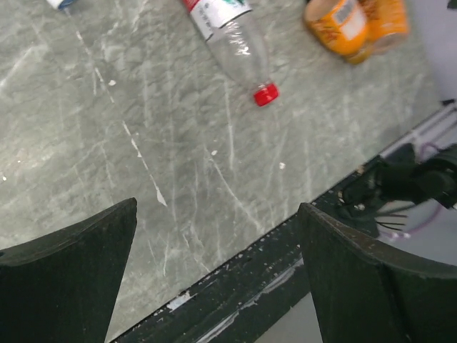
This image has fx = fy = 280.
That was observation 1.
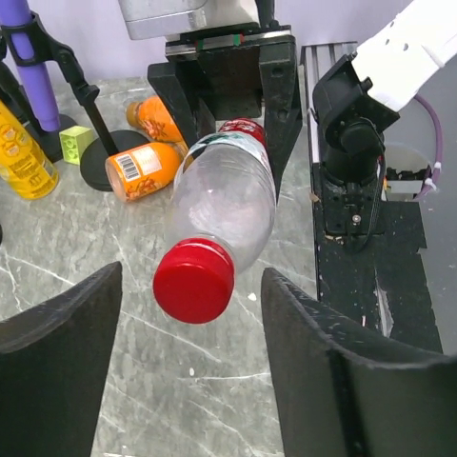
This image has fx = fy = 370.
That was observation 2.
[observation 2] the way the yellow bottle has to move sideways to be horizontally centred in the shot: right.
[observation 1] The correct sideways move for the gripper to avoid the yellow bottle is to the left.
